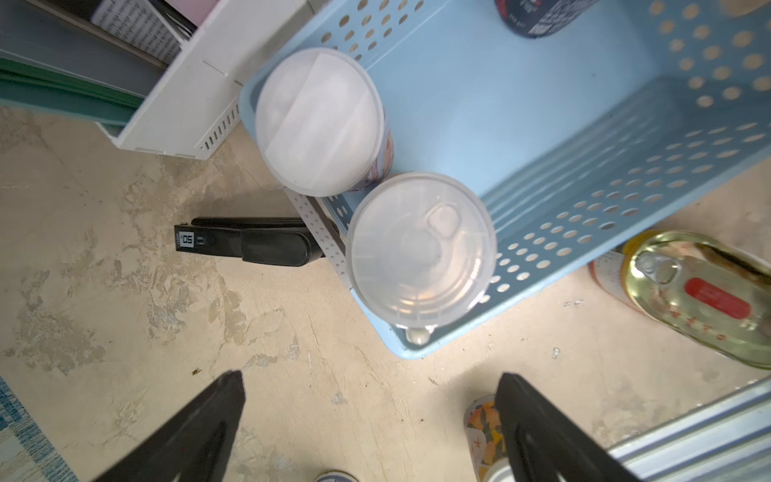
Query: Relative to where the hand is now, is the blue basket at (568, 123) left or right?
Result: That's right.
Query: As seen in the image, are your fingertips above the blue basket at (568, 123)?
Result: No.
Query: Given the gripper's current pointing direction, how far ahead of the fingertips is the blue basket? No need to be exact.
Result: 0.18 metres forward.
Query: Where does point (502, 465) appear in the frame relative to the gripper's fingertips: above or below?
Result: Point (502, 465) appears below the gripper's fingertips in the frame.
